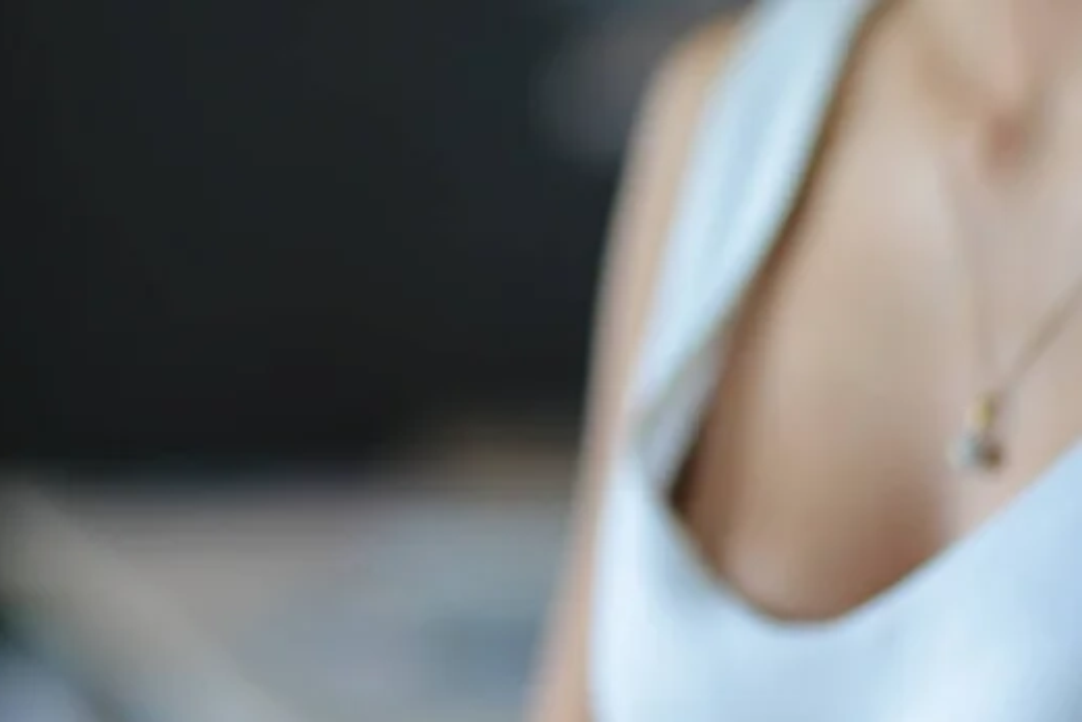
Measure longest side of the necklace pendant @ column 977, row 440. Report lengths in centimeters.
Answer:
1.9
Hey, how wide's the necklace pendant @ column 977, row 440? Report lengths in centimeters.
Answer:
1.1
Estimate the distance from the camera to the necklace pendant @ column 977, row 440. Report lengths in centimeters.
Answer:
75.4
